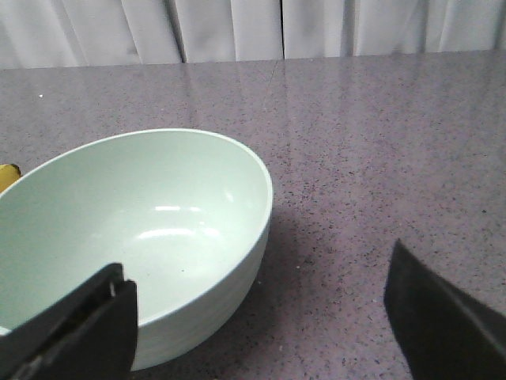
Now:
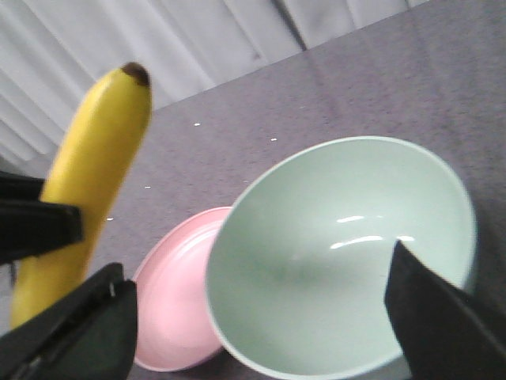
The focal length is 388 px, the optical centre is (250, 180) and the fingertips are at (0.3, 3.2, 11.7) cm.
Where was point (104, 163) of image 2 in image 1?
out of view
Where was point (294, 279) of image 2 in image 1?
[86, 256]
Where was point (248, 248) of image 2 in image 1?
[42, 215]
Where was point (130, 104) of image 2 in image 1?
out of view
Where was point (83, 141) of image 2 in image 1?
out of view
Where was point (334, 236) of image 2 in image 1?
[147, 222]
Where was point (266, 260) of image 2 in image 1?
[59, 231]
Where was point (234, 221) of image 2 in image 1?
[34, 182]
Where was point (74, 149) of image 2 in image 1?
out of view
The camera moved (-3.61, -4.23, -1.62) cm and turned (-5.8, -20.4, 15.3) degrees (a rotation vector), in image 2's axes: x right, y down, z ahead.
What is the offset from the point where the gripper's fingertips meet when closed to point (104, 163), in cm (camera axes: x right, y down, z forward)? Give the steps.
In image 1: out of view, so can't triangulate
Depth by eye ≈ 17.5 cm
Right of the camera = (x - centre x) · depth / focal length = (104 - 250) · 17.5 / 388 = -6.6 cm
Down from the camera = (y - centre y) · depth / focal length = (163 - 180) · 17.5 / 388 = -0.8 cm
Offset = (right, down, depth) - fingertips = (-6.6, -0.8, 17.5) - (0.3, 3.2, 11.7) = (-6.9, -4.0, 5.8) cm
Would closing now pinch that exact spot? no
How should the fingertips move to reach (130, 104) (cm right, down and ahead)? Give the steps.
In image 1: out of view, so can't triangulate
Depth by eye ≈ 17.2 cm
Right of the camera = (x - centre x) · depth / focal length = (130 - 250) · 17.2 / 388 = -5.3 cm
Down from the camera = (y - centre y) · depth / focal length = (104 - 180) · 17.2 / 388 = -3.4 cm
Offset = (right, down, depth) - fingertips = (-5.3, -3.4, 17.2) - (0.3, 3.2, 11.7) = (-5.6, -6.6, 5.5) cm
Would closing now pinch that exact spot? no
